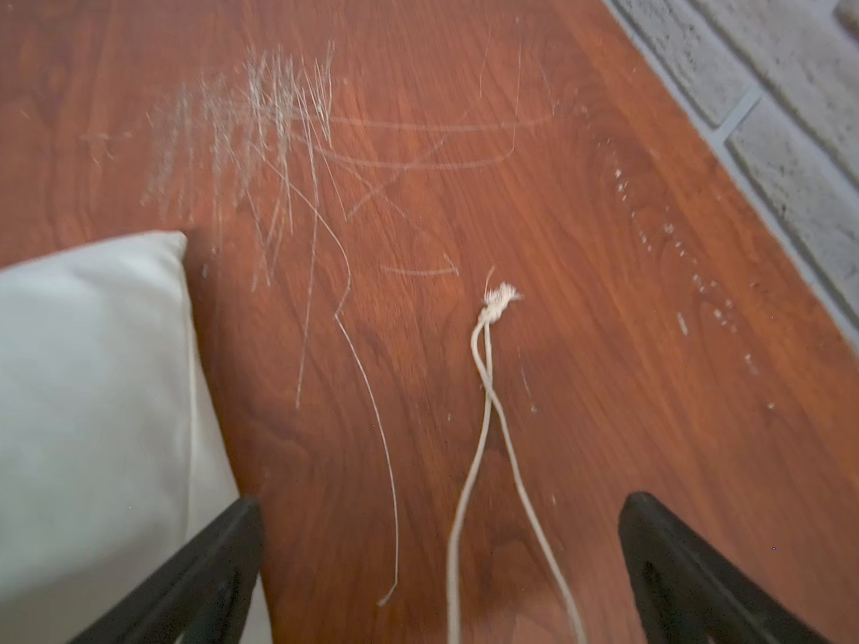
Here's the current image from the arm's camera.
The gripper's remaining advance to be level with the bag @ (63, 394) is 2.8 cm.
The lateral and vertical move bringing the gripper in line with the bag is 11.9 cm left and 1.3 cm up.
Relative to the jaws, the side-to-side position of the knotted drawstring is 1.7 cm right.
